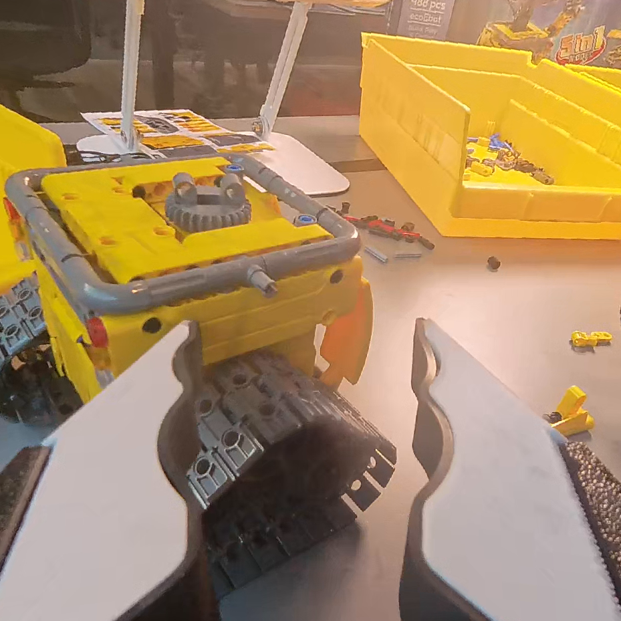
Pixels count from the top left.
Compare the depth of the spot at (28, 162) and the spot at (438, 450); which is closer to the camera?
the spot at (438, 450)

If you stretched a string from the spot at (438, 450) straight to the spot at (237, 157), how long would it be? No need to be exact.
approx. 17 centimetres

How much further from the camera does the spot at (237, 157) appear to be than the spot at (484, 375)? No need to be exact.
approx. 12 centimetres

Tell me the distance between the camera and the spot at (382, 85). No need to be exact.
approx. 59 centimetres

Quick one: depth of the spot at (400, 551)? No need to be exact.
approx. 21 centimetres

